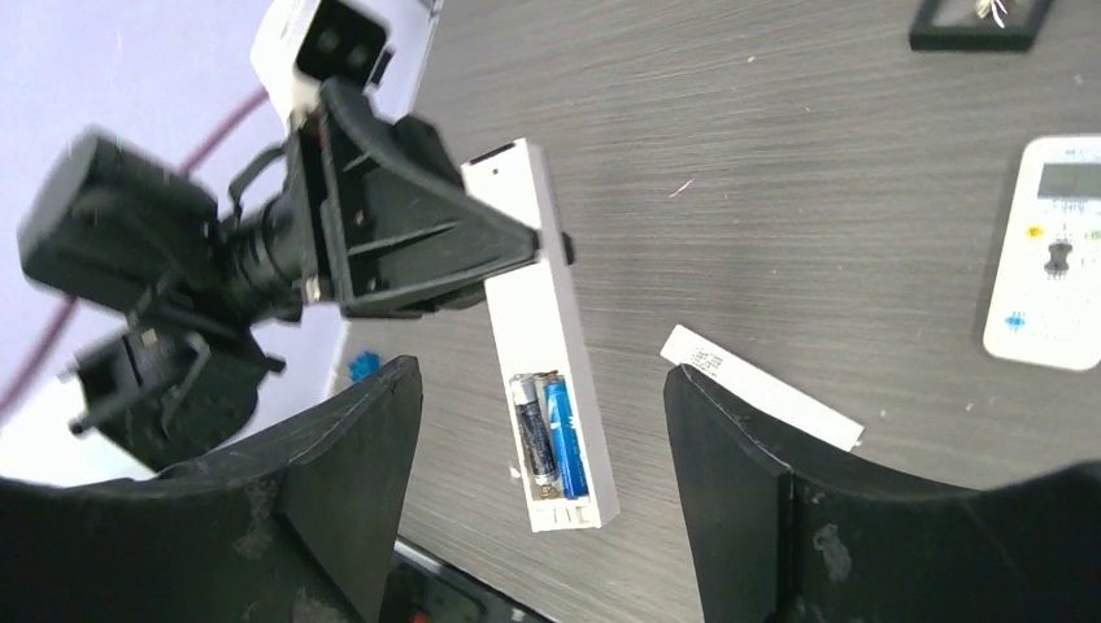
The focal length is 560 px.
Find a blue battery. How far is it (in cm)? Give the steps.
Location: (560, 414)
Opposite edges: (552, 373), (576, 497)
Apparent size = √((576 − 552)² + (497 − 373)²) = 126 px
Real size ≈ 4.6 cm
Distance = focal length × real size / apparent size = 560 × 4.6 / 126 = 20.4 cm
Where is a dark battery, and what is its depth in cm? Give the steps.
Location: (521, 386)
Opposite edges: (520, 376), (547, 484)
Apparent size = √((547 − 520)² + (484 − 376)²) = 111 px
Real size ≈ 4.2 cm
Distance = focal length × real size / apparent size = 560 × 4.2 / 111 = 21.2 cm
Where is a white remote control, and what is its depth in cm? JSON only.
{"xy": [1041, 331], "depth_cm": 30.2}
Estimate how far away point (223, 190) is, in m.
0.66
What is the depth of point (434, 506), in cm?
56.1
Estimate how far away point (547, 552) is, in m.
0.47
